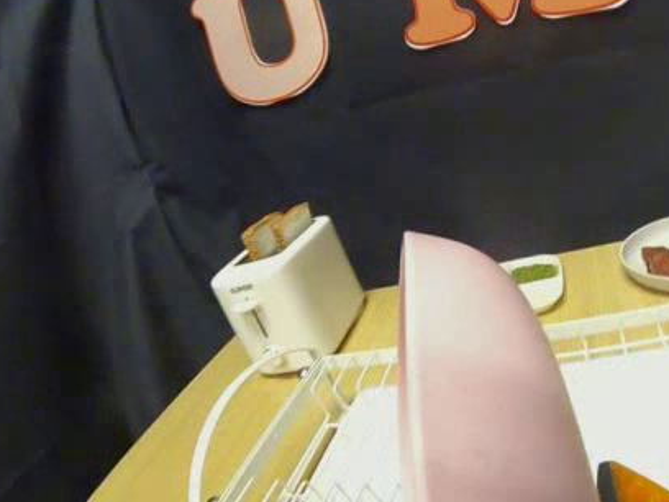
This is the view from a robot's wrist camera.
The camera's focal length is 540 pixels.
How much farther off is the spot at pixel x=128, y=212 than the spot at pixel x=264, y=305? Measure in millimeters. No need to be exact. -> 359 millimetres
Tell me how far into the scene the spot at pixel x=95, y=132 sits, measured from the camera. Measure in millimeters. No need to be exact. -> 958 millimetres
Quick one: depth of the spot at pixel x=200, y=202? Measure in millimeters. No need to be exact. -> 1032 millimetres
distance the spot at pixel x=128, y=212 and the spot at pixel x=389, y=442
Measure in millimeters. No need to be exact. -> 752 millimetres
